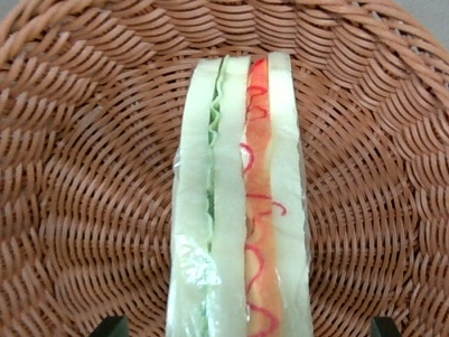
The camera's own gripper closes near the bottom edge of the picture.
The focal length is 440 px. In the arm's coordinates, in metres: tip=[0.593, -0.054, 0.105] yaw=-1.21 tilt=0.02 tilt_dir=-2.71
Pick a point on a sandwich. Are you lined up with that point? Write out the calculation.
Sandwich: at (241, 237)
Where the gripper would land: (253, 326)
Gap right in the image ≈ -0.004 m
Gap up in the image ≈ 0.036 m
Image right, in the arm's axes = (cos(yaw), sin(yaw)) = (cos(-1.21), sin(-1.21)) = (0.353, -0.936)
Image up, in the arm's axes = (-sin(yaw), cos(yaw)) = (0.936, 0.353)
Move = gap right * image right + gap up * image up = -0.004 * (0.353, -0.936) + 0.036 * (0.936, 0.353) = (0.032, 0.016) m
New position = tip + move = (0.593, -0.054) + (0.032, 0.016) = (0.625, -0.038) m
Distance to move = sqrt(0.032^2 + 0.016^2) = 0.036 m
Lined up (within 0.02 m)? 0.036 >= 0.02, so no
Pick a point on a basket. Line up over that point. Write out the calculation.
Basket: at (37, 193)
Where the gripper would land: (253, 326)
Gap right in the image ≈ -0.130 m
Gap up in the image ≈ 0.033 m
Image right, in the arm's axes = (cos(yaw), sin(yaw)) = (cos(-1.21), sin(-1.21)) = (0.353, -0.936)
Image up, in the arm's axes = (-sin(yaw), cos(yaw)) = (0.936, 0.353)
Move = gap right * image right + gap up * image up = -0.130 * (0.353, -0.936) + 0.033 * (0.936, 0.353) = (-0.015, 0.133) m
New position = tip + move = (0.593, -0.054) + (-0.015, 0.133) = (0.578, 0.079) m
Distance to move = sqrt((-0.015)^2 + 0.133^2) = 0.134 m
Lined up to begin with (within 0.02 m)? 0.134 >= 0.02, so no
